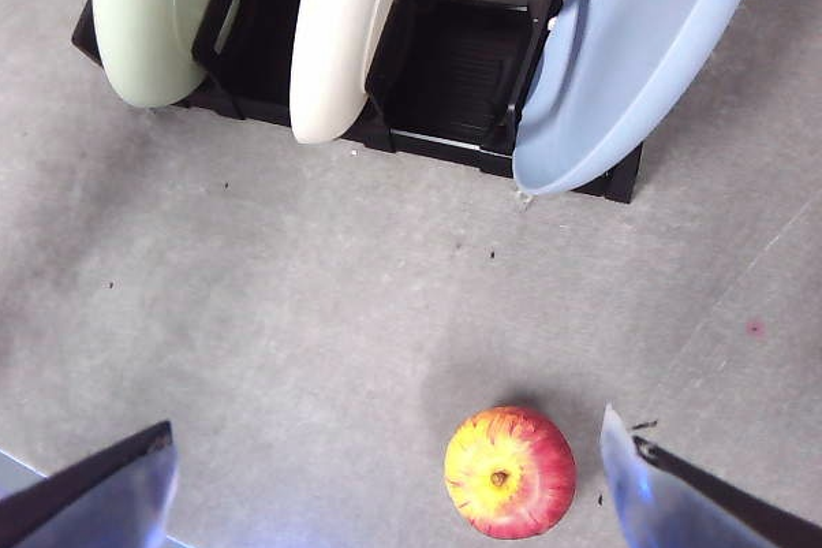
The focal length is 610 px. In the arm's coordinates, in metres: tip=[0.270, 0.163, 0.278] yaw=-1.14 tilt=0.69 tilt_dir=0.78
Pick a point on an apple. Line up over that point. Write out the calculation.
Apple: at (511, 469)
Where the gripper would land: (505, 475)
Error right in the image ≈ 0.008 m
Error up in the image ≈ 0.002 m
Image right, in the arm's axes = (cos(yaw), sin(yaw)) = (cos(-1.14), sin(-1.14)) = (0.418, -0.909)
Image up, in the arm's axes = (-sin(yaw), cos(yaw)) = (0.909, 0.418)
Move = error right · image right + error up · image up = 0.008 · (0.418, -0.909) + 0.002 · (0.909, 0.418) = (0.005, -0.006) m
Goal = tip + move = (0.270, 0.163) + (0.005, -0.006) = (0.275, 0.157) m
Length of the move = √(0.005² + (-0.006)²) = 0.008 m
Lined up to begin with (within 0.02 m)? 0.008 < 0.02, so yes
